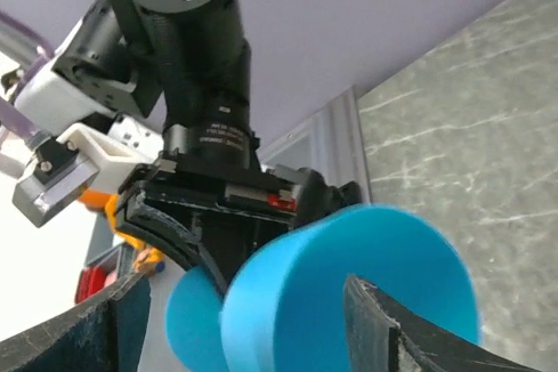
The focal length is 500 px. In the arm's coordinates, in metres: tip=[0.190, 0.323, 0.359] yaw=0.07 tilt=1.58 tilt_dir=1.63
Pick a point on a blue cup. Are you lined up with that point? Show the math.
Blue cup: at (279, 350)
Spot straight below the gripper: (279, 299)
Offset right in the image ≈ -0.004 m
Offset up in the image ≈ -0.015 m
Image right, in the arm's axes = (cos(yaw), sin(yaw)) = (cos(0.07), sin(0.07)) = (0.998, 0.070)
Image up, in the arm's axes = (-sin(yaw), cos(yaw)) = (-0.070, 0.998)
Move = offset right * image right + offset up * image up = -0.004 * (0.998, 0.070) + (-0.015) * (-0.070, 0.998) = (-0.003, -0.015) m
Target = tip + move = (0.190, 0.323) + (-0.003, -0.015) = (0.187, 0.308) m
Distance to move = sqrt((-0.003)^2 + (-0.015)^2) = 0.015 m
Lined up (within 0.02 m)? 0.015 < 0.02, so yes
